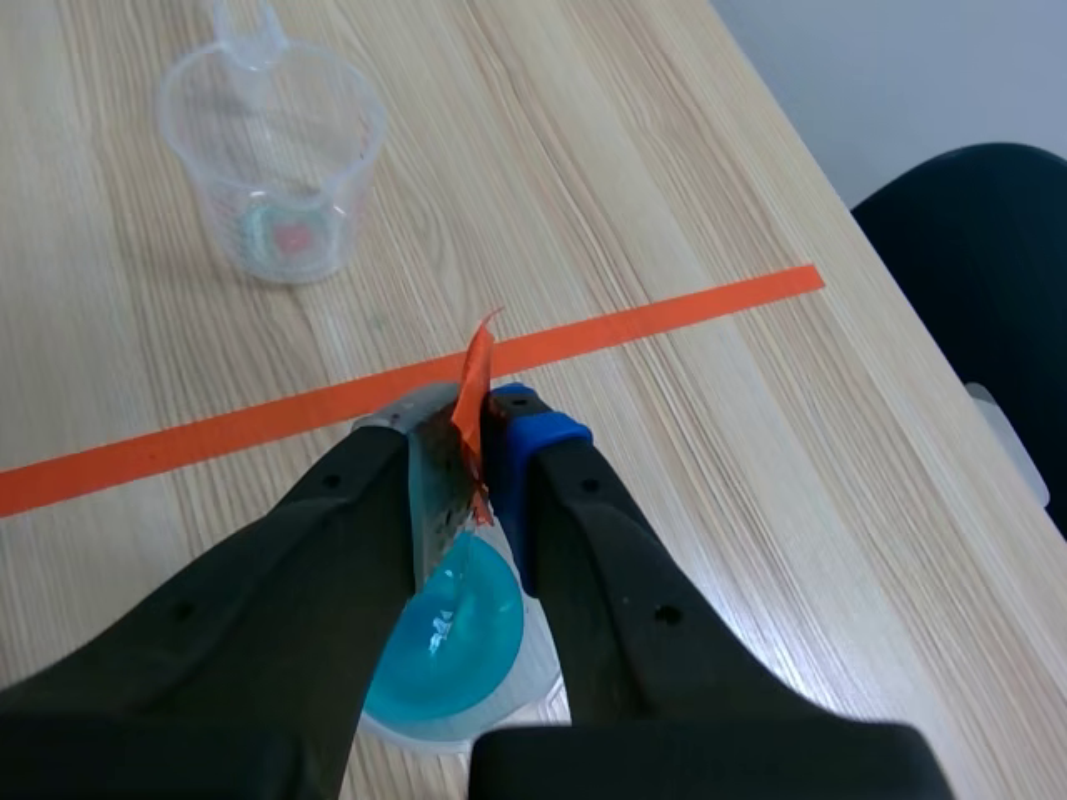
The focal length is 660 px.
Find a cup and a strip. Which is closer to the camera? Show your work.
Cup: pixel (272, 124), depth: about 38.2 cm
Strip: pixel (50, 482), depth: about 27.8 cm
Compare the depths: 27.8 < 38.2
Closer to the camera: strip
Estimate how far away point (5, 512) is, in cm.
27.0
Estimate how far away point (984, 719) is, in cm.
35.1
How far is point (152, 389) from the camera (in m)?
0.306
